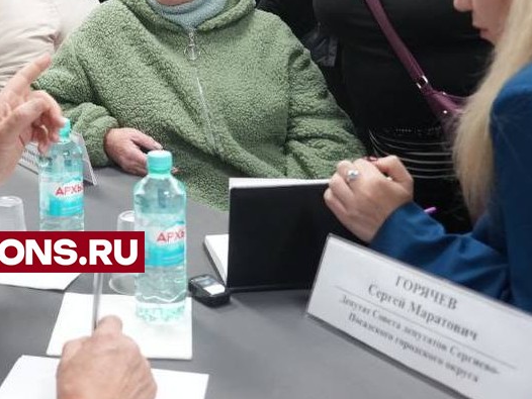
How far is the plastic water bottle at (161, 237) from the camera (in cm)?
120.3
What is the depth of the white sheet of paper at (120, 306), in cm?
115.4
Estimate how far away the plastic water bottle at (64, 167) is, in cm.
147.6
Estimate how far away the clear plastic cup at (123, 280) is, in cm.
129.2
